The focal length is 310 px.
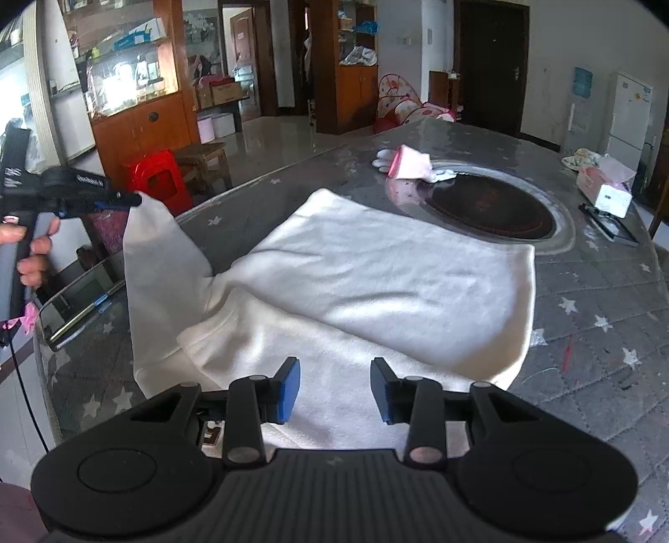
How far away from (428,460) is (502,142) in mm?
936

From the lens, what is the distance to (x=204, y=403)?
8.2 centimetres

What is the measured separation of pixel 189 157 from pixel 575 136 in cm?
416.2

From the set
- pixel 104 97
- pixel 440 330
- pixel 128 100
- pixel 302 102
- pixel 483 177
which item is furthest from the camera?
pixel 302 102

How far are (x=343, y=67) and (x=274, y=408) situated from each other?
3.634m

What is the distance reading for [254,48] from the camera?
3.639 metres

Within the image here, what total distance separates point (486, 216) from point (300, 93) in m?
4.462

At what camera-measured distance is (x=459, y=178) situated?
1.634ft

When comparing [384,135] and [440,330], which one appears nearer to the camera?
[440,330]

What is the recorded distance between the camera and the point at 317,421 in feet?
0.597

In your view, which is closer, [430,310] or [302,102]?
[430,310]

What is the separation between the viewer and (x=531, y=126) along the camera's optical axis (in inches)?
122.97

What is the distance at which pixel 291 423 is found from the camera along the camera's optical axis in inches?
7.14

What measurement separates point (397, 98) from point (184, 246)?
3681mm

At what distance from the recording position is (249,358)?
0.218m

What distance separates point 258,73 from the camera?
12.786 ft

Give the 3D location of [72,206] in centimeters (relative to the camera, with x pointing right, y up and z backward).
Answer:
(-27.1, 8.5, -22.8)

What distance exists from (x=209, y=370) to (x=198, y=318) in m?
0.059

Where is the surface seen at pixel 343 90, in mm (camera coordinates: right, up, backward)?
(107, 2208, -2940)

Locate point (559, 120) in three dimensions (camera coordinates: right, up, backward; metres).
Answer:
(2.912, 2.172, -2.771)

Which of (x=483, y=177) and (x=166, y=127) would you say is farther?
(x=166, y=127)

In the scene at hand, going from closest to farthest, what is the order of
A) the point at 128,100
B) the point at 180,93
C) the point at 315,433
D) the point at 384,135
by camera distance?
the point at 315,433, the point at 384,135, the point at 128,100, the point at 180,93

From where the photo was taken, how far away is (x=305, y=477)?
48 millimetres
